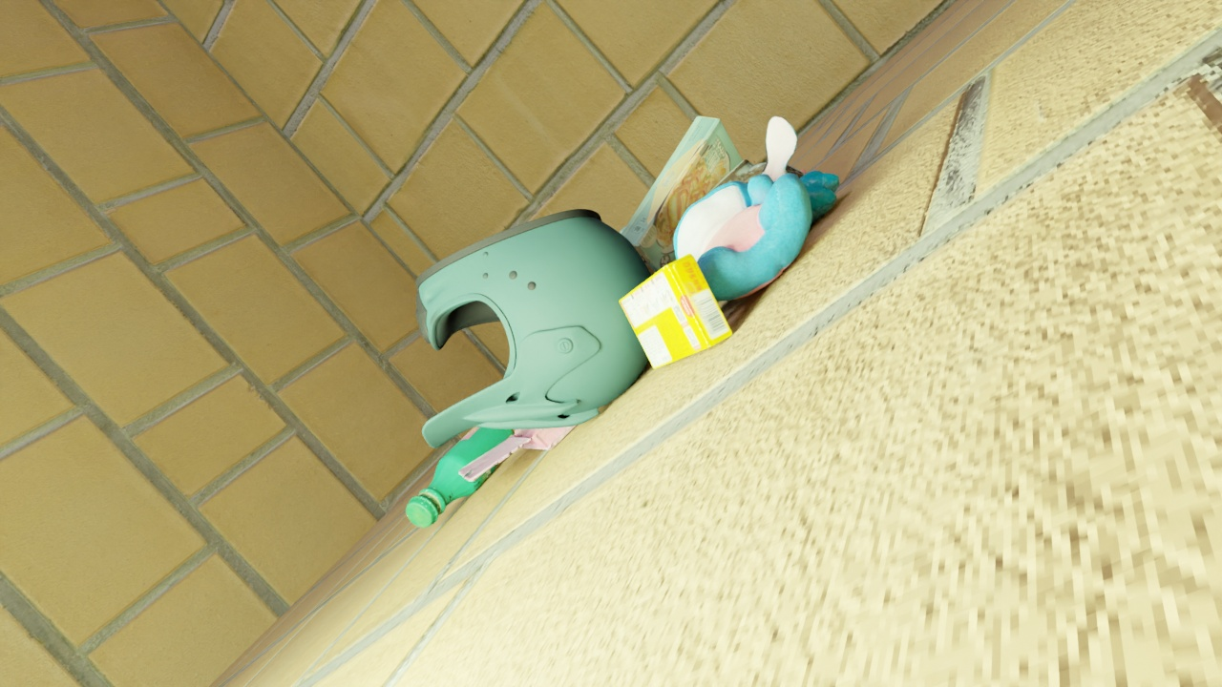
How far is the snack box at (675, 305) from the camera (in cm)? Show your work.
Edge pixels: (661, 267), (703, 350)
True span ≈ 8.2 cm
Span in pixels = √((703 − 661)² + (350 − 267)²) = 93 px
Focal length ≈ 880 px
Distance from the camera = focal length × true span / span in pixels = 880 × 8.2 / 93 = 77.6 cm
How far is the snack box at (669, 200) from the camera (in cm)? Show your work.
Edge pixels: (725, 129), (638, 252)
True span ≈ 18.8 cm
Span in pixels = √((725 − 638)² + (252 − 129)²) = 151 px
Distance from the camera = focal length × true span / span in pixels = 880 × 18.8 / 151 = 109.6 cm
